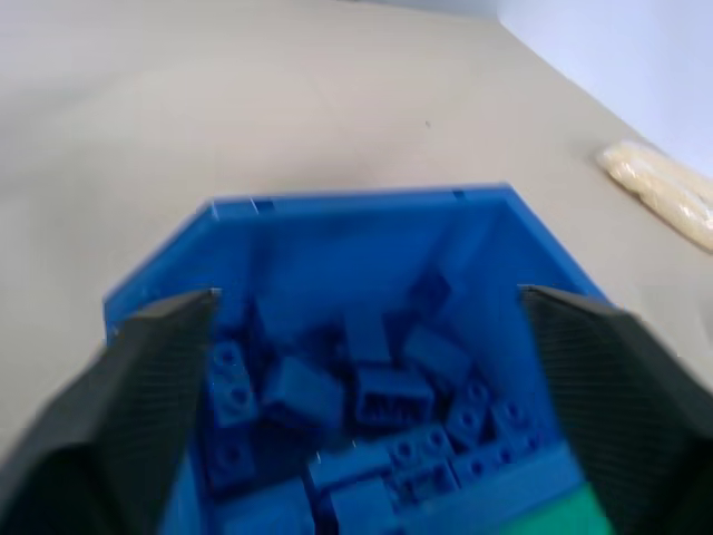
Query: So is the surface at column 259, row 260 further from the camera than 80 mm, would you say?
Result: yes
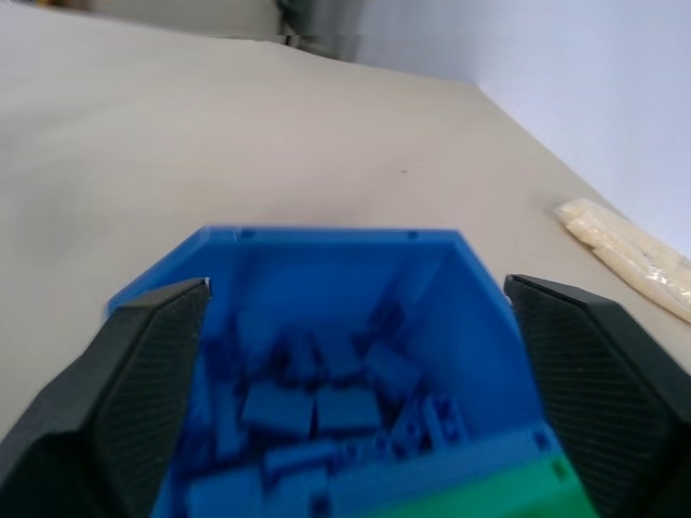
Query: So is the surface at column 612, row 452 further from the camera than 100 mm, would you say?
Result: no
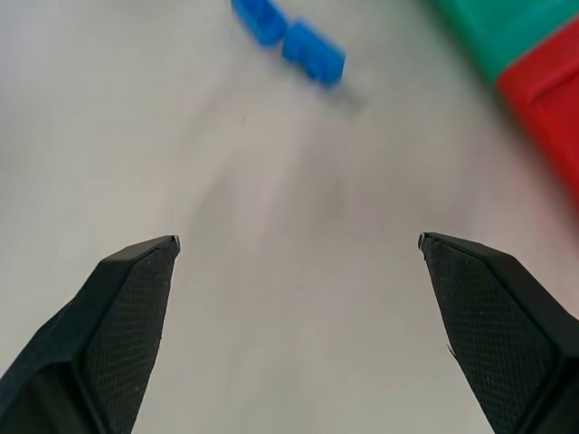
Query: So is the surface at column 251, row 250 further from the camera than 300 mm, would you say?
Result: no
